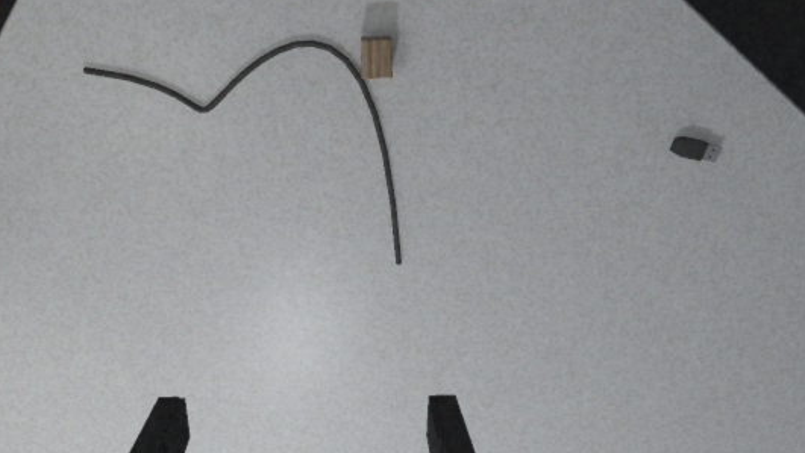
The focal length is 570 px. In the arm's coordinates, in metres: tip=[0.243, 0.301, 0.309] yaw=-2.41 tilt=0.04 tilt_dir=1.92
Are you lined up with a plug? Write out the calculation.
Plug: at (695, 149)
Spot straight below the gripper: (337, 120)
Gap right in the image: about 0.257 m
Gap up in the image: about -0.020 m
Image right, in the arm's axes = (cos(yaw), sin(yaw)) = (cos(-2.41), sin(-2.41)) = (-0.744, -0.668)
Image up, in the arm's axes = (-sin(yaw), cos(yaw)) = (0.668, -0.744)
Move = gap right * image right + gap up * image up = 0.257 * (-0.744, -0.668) + (-0.020) * (0.668, -0.744) = (-0.205, -0.157) m
Target = tip + move = (0.243, 0.301) + (-0.205, -0.157) = (0.038, 0.144) m
Distance to move = sqrt((-0.205)^2 + (-0.157)^2) = 0.258 m
Lined up (within 0.02 m)? 0.258 >= 0.02, so no
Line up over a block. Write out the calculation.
Block: at (376, 56)
Spot straight below the gripper: (337, 120)
Gap right in the image: about 0.026 m
Gap up in the image: about 0.047 m
Image right, in the arm's axes = (cos(yaw), sin(yaw)) = (cos(-2.41), sin(-2.41)) = (-0.744, -0.668)
Image up, in the arm's axes = (-sin(yaw), cos(yaw)) = (0.668, -0.744)
Move = gap right * image right + gap up * image up = 0.026 * (-0.744, -0.668) + 0.047 * (0.668, -0.744) = (0.012, -0.052) m
Target = tip + move = (0.243, 0.301) + (0.012, -0.052) = (0.255, 0.249) m
Distance to move = sqrt(0.012^2 + (-0.052)^2) = 0.053 m
Lined up before the move (within 0.02 m)? 0.053 >= 0.02, so no
